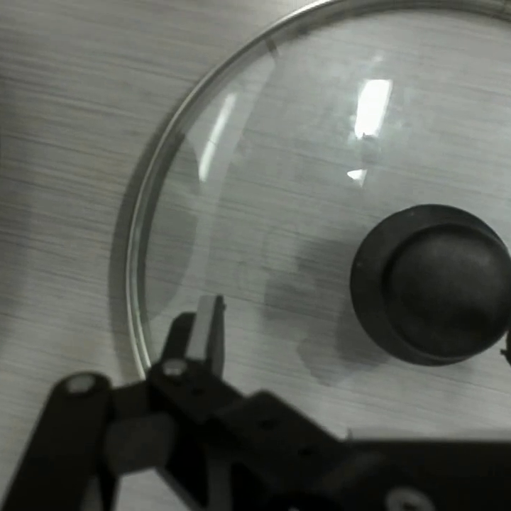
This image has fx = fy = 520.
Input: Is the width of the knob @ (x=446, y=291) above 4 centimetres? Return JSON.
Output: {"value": true}
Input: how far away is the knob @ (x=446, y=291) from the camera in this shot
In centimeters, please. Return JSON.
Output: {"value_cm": 17.8}
